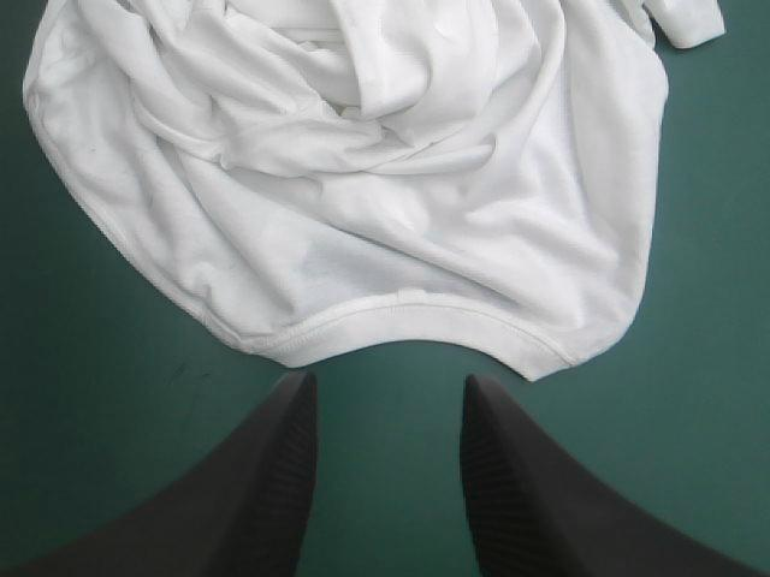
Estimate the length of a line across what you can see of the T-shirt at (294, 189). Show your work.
Real span ≈ 32.2 cm
Edges: (69, 189), (655, 189)
Span in the image = 655 − 69 = 586 px
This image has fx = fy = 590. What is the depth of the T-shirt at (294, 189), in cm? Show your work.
Distance = focal length × real span / span in the image = 590 × 32.2 / 586 = 32.4 cm
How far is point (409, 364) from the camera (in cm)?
32.7
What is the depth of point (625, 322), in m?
0.34
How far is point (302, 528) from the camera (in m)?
0.11
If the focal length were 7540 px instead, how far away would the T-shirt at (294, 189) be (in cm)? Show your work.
Distance = focal length × real span / span in the image = 7540 × 32.2 / 586 = 414.3 cm
